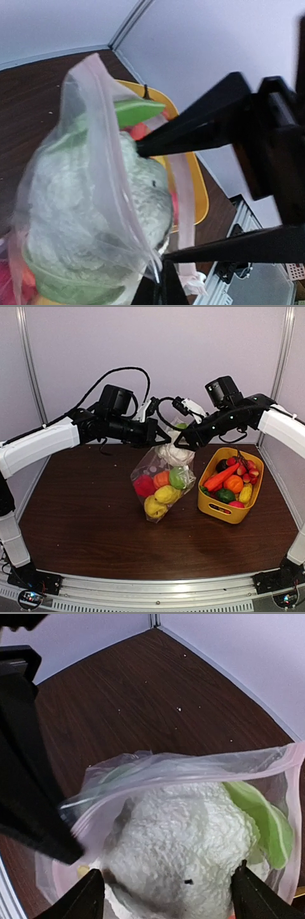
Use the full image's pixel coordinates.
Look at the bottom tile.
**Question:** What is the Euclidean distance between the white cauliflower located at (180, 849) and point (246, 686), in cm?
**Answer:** About 54.4 centimetres

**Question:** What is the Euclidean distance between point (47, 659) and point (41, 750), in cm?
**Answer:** About 65.8 centimetres

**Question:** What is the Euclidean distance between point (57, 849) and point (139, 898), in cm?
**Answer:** About 4.4 centimetres

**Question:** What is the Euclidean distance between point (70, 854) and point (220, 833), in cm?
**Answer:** About 6.5 centimetres

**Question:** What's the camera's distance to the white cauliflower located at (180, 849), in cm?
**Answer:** About 8.8 centimetres

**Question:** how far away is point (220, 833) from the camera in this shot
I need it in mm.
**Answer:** About 90 millimetres

